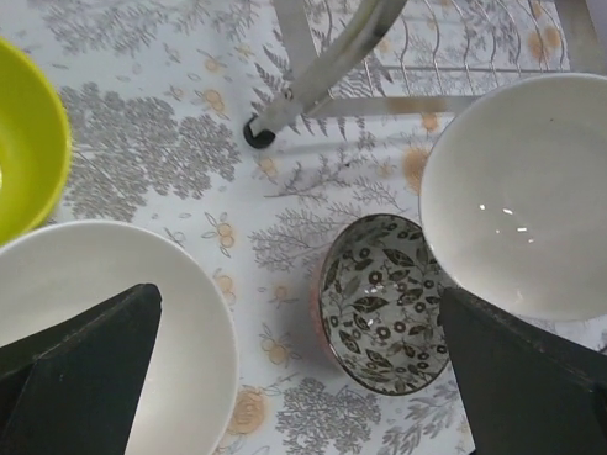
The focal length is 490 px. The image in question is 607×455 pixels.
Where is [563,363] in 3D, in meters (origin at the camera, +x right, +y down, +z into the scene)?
(0.046, 0.024, 0.085)

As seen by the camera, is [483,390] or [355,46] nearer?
[483,390]

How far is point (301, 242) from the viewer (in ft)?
1.156

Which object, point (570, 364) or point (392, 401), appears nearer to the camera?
point (570, 364)

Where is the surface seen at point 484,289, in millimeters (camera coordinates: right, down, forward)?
(91, 31, 242)

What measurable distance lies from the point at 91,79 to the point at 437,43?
329mm

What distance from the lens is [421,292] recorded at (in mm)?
356

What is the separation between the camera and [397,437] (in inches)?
14.07

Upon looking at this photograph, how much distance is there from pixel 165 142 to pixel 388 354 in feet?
0.692

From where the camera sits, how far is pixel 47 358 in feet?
0.287

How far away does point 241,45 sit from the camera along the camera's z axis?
36.3 cm

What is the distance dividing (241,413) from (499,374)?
22.9 cm

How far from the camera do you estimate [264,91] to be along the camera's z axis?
0.365 m

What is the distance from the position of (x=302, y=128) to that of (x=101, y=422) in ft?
0.971

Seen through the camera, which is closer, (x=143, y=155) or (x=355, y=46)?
(x=355, y=46)

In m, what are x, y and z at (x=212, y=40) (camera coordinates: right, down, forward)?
(-0.065, -0.135, 0.352)

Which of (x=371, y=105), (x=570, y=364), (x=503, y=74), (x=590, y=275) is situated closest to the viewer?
(x=570, y=364)

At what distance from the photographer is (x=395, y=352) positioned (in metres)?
0.345

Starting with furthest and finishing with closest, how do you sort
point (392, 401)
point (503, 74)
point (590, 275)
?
point (503, 74) > point (392, 401) > point (590, 275)

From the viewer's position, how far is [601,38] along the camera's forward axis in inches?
25.57

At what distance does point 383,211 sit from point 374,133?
68mm

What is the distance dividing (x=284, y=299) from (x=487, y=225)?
0.482ft

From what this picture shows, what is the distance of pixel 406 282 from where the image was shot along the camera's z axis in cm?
36.1
